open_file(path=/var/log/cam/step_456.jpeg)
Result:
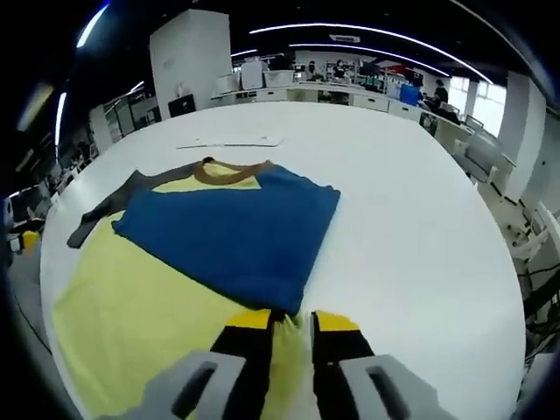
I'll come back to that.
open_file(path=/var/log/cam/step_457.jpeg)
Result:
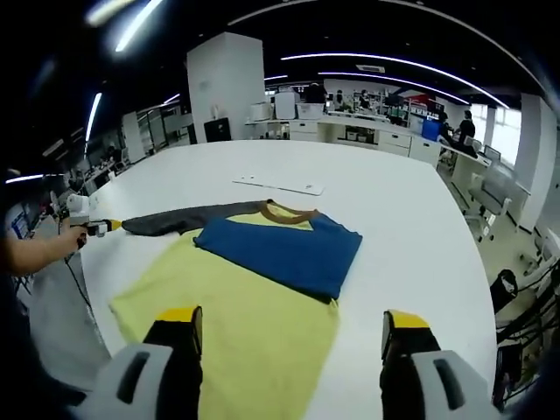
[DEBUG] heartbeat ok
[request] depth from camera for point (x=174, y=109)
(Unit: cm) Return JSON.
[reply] {"estimate_cm": 402.7}
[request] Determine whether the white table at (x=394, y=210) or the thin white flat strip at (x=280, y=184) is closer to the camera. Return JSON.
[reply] {"estimate": "white table"}
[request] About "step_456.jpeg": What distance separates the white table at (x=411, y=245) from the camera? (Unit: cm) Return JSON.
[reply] {"estimate_cm": 16.3}
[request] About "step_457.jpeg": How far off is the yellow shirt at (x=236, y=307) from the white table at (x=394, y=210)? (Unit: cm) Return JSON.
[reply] {"estimate_cm": 40.8}
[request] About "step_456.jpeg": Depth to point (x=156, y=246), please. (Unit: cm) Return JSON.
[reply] {"estimate_cm": 16.5}
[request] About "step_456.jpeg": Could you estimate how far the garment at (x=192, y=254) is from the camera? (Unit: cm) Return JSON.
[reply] {"estimate_cm": 15.8}
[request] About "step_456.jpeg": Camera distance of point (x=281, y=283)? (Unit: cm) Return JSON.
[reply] {"estimate_cm": 13.4}
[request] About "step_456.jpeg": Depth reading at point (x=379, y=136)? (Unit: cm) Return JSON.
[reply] {"estimate_cm": 39.5}
